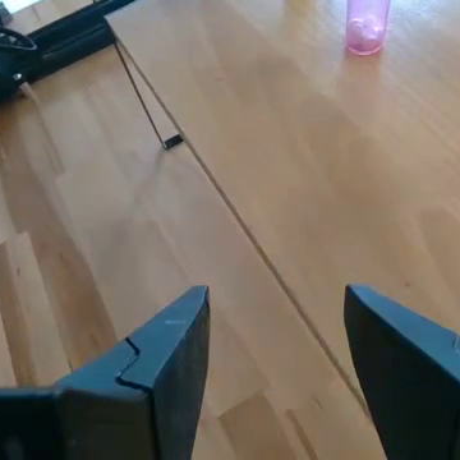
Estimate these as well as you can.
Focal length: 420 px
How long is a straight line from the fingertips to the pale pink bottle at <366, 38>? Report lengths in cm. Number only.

19

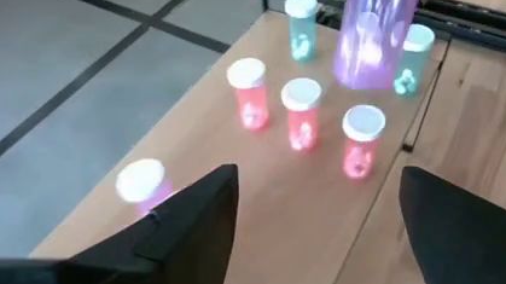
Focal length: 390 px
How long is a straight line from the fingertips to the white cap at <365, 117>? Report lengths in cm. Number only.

16

